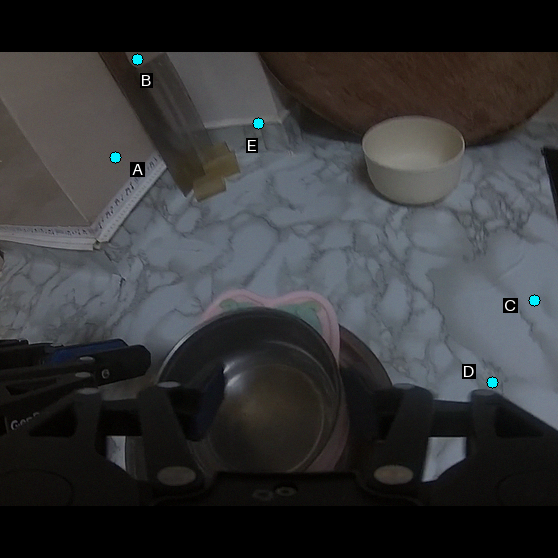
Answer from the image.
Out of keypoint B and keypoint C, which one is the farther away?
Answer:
keypoint B
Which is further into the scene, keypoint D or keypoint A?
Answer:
keypoint A
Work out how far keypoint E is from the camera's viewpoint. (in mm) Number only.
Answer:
483
